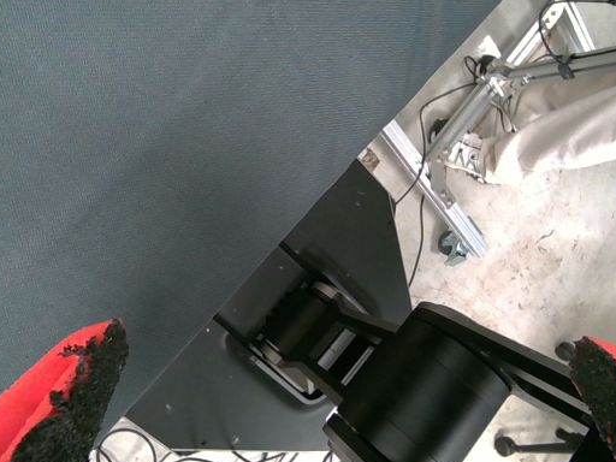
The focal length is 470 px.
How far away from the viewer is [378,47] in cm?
20.4

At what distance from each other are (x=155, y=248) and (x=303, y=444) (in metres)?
0.837

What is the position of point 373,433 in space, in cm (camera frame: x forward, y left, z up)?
(42.6, -6.0, -18.6)

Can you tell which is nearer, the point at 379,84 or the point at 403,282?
the point at 379,84

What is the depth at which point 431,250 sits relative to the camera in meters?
1.310

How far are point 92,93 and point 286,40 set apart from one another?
76 mm

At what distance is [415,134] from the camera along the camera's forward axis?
1.200m

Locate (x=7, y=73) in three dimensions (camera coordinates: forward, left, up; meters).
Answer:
(0.146, 0.094, 0.049)

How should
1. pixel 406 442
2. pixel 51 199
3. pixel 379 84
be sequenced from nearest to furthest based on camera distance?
pixel 51 199 → pixel 379 84 → pixel 406 442

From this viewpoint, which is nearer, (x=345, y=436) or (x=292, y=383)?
(x=345, y=436)

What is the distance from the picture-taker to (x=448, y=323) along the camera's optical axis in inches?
17.83

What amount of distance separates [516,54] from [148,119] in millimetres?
1281

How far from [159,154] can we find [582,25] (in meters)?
1.508

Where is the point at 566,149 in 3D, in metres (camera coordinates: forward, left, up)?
(1.034, -0.574, 0.181)

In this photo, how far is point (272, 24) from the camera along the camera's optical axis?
0.595 ft

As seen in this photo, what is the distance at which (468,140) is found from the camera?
1185 millimetres

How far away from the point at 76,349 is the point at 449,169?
1.298m

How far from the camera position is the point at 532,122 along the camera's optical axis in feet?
3.657

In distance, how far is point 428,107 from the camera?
1.209m

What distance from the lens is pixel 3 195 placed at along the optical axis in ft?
0.490

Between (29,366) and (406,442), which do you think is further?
(406,442)

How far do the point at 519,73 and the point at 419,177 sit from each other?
0.346 metres

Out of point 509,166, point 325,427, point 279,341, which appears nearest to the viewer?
point 325,427
